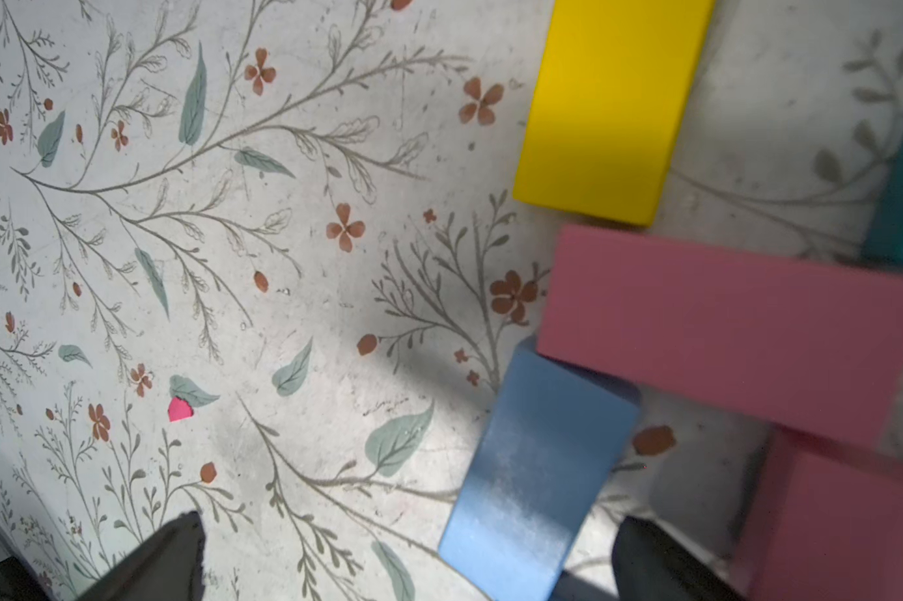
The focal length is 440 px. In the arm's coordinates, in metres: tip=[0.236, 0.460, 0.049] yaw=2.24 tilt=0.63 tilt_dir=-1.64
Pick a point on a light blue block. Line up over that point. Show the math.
Light blue block: pixel (539, 486)
Going straight down, the gripper lands at: (459, 495)
Error right in the picture ≈ 0.021 m
Error up in the picture ≈ 0.007 m
Picture right, in the arm's axes = (cos(yaw), sin(yaw)) = (cos(2.24), sin(2.24)) = (-0.620, 0.784)
Picture up, in the arm's axes = (-sin(yaw), cos(yaw)) = (-0.784, -0.620)
Move = error right * picture right + error up * picture up = 0.021 * (-0.620, 0.784) + 0.007 * (-0.784, -0.620) = (-0.019, 0.012) m
Target = tip + move = (0.236, 0.460) + (-0.019, 0.012) = (0.217, 0.472) m
Length of the move = sqrt((-0.019)^2 + 0.012^2) = 0.022 m
Lined up already (within 0.02 m)? 0.022 >= 0.02, so no
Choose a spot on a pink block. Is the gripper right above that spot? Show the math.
Pink block: pixel (730, 322)
Going straight down, the gripper lands at: (459, 495)
Error right in the picture ≈ 0.057 m
Error up in the picture ≈ 0.047 m
Picture right, in the arm's axes = (cos(yaw), sin(yaw)) = (cos(2.24), sin(2.24)) = (-0.620, 0.784)
Picture up, in the arm's axes = (-sin(yaw), cos(yaw)) = (-0.784, -0.620)
Move = error right * picture right + error up * picture up = 0.057 * (-0.620, 0.784) + 0.047 * (-0.784, -0.620) = (-0.072, 0.016) m
Target = tip + move = (0.236, 0.460) + (-0.072, 0.016) = (0.164, 0.476) m
Length of the move = sqrt((-0.072)^2 + 0.016^2) = 0.074 m
Lined up (within 0.02 m)? 0.074 >= 0.02, so no
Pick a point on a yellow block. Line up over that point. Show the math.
Yellow block: pixel (620, 67)
Going straight down, the gripper lands at: (459, 495)
Error right in the picture ≈ 0.036 m
Error up in the picture ≈ 0.094 m
Picture right, in the arm's axes = (cos(yaw), sin(yaw)) = (cos(2.24), sin(2.24)) = (-0.620, 0.784)
Picture up, in the arm's axes = (-sin(yaw), cos(yaw)) = (-0.784, -0.620)
Move = error right * picture right + error up * picture up = 0.036 * (-0.620, 0.784) + 0.094 * (-0.784, -0.620) = (-0.096, -0.030) m
Target = tip + move = (0.236, 0.460) + (-0.096, -0.030) = (0.140, 0.430) m
Length of the move = sqrt((-0.096)^2 + (-0.030)^2) = 0.101 m
Lined up already (within 0.02 m)? 0.101 >= 0.02, so no
